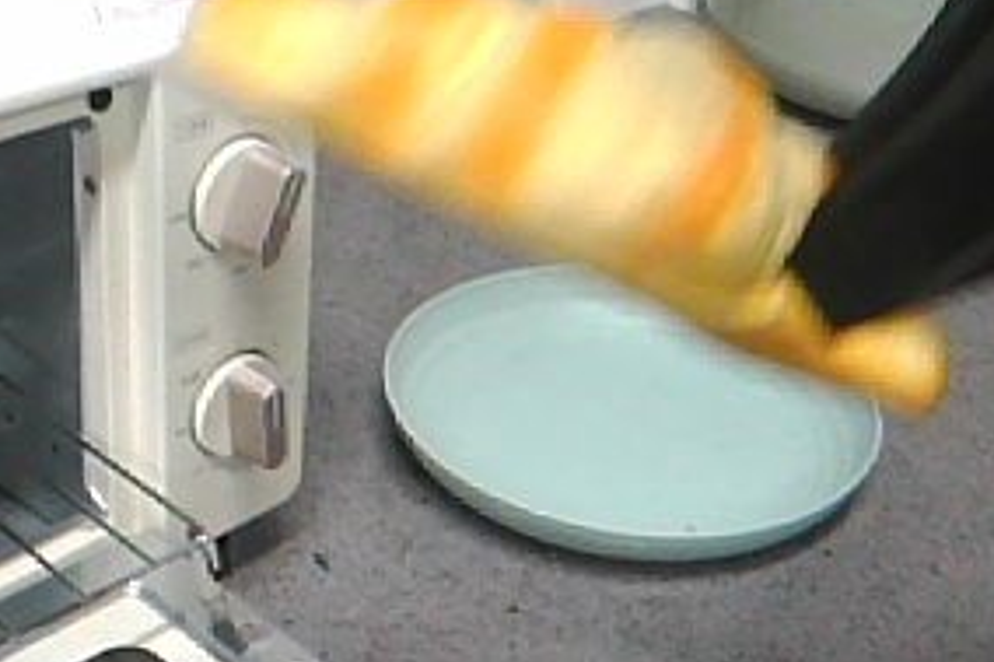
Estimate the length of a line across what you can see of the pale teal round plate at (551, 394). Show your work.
True size ~ 18.5 cm
Edge pixels: (396, 332), (817, 521)
Size in pixels = sqrt((817 - 396)**2 + (521 - 332)**2) = 461 px
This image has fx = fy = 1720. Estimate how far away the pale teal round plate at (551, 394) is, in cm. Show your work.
Depth = focal length * true size / size in pixels = 1720 * 18.5 / 461 = 69.0 cm
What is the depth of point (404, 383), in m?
0.677
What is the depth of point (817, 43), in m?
0.950
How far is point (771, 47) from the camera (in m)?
0.973
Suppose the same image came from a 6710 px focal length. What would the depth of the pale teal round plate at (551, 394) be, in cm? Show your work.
Depth = focal length * true size / size in pixels = 6710 * 18.5 / 461 = 269.3 cm
